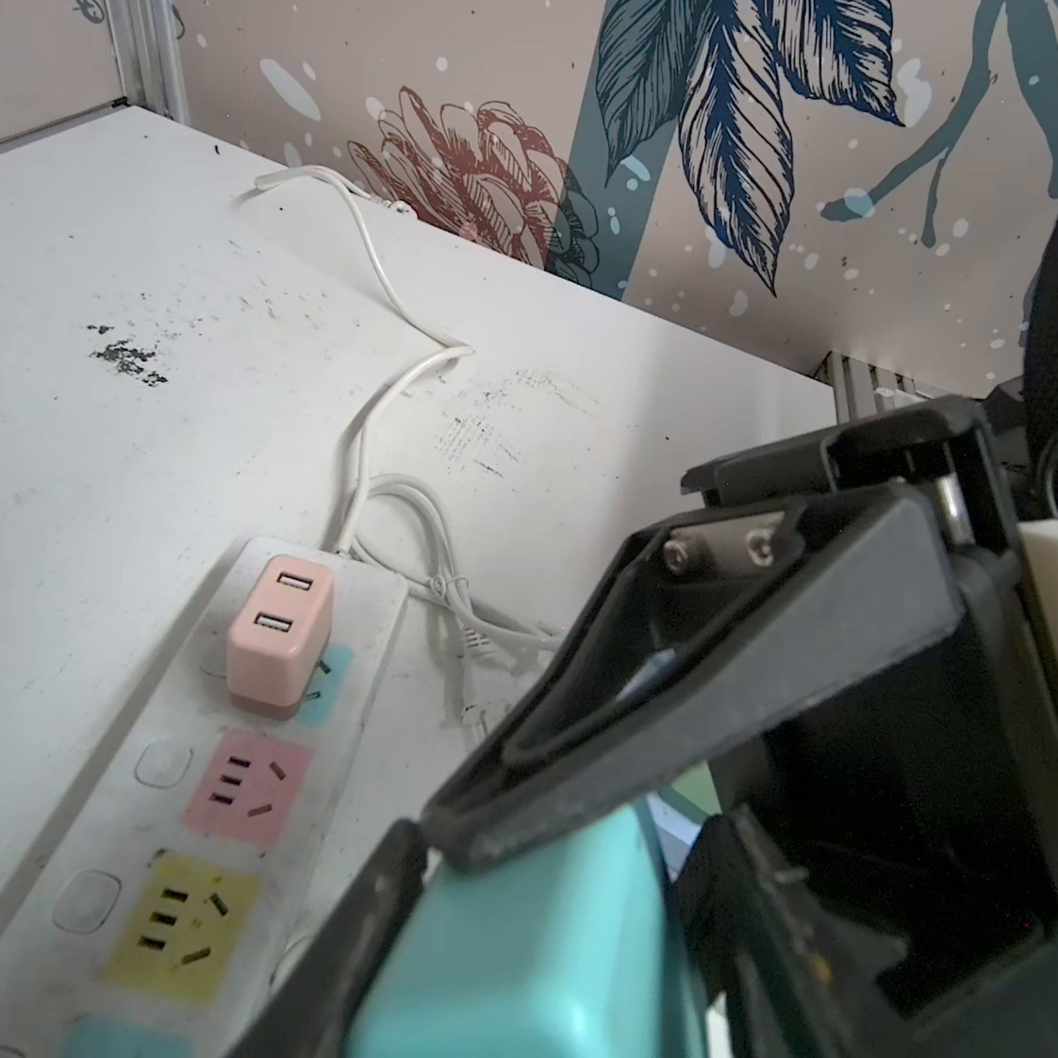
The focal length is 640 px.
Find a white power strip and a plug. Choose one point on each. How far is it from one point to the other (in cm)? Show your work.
White power strip: at (130, 961), depth ≈ 19.6 cm
Plug: at (282, 623), depth ≈ 23.1 cm
Difference across the image ≈ 9.5 cm
Depth difference = 23.1 − 19.6 = 3.5 cm
Distance = √(difference across the image² + depth difference²) = √(9.5² + 3.5²) = 10.1 cm
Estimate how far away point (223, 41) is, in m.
0.604
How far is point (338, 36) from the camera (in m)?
0.569
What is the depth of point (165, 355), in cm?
40.4
